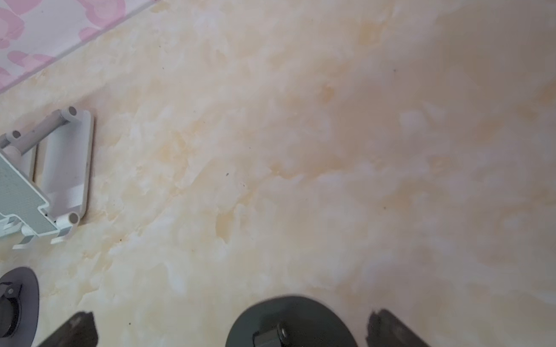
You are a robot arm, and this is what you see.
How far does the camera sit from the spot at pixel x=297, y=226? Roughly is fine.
approx. 19 centimetres
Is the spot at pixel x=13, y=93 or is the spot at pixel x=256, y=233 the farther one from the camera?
the spot at pixel x=13, y=93
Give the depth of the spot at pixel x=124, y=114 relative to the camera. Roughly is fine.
approx. 26 centimetres
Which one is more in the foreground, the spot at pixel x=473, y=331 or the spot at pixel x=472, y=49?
the spot at pixel x=473, y=331
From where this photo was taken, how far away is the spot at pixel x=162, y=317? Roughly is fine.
approx. 20 centimetres
